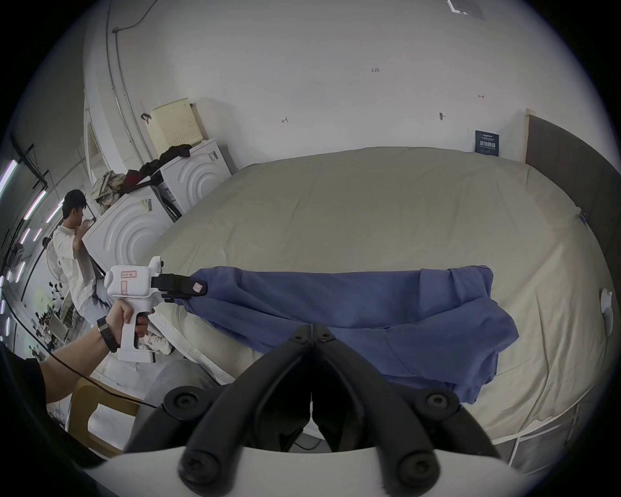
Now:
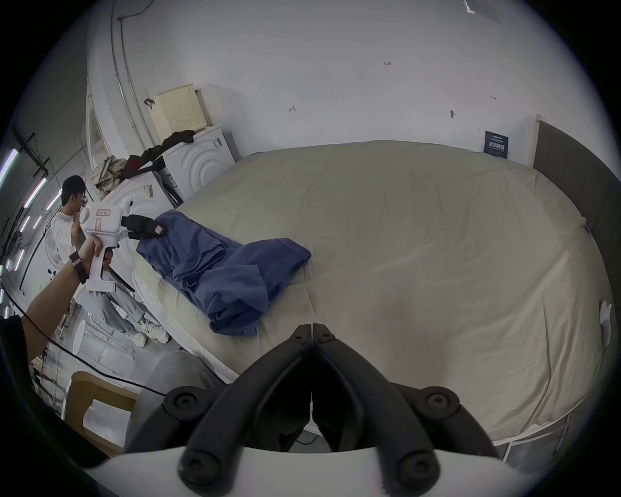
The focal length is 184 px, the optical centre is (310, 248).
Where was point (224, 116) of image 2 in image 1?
[219, 129]
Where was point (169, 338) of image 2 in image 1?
[172, 348]
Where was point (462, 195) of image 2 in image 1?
[451, 196]
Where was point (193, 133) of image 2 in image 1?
[189, 147]
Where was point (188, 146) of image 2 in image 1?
[185, 160]
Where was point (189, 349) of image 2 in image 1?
[190, 357]
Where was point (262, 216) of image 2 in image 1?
[257, 228]
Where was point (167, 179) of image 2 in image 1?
[165, 193]
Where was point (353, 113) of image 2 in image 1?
[343, 121]
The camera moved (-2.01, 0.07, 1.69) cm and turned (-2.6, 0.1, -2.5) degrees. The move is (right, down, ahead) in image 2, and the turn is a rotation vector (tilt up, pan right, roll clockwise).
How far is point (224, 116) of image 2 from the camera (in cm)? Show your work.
In image 1: (219, 129)
Lens distortion: too large to triangulate
Depth by eye ≈ 117.3 cm
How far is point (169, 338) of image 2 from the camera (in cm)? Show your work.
In image 1: (172, 348)
Lens distortion: too large to triangulate
Depth by eye ≈ 82.5 cm
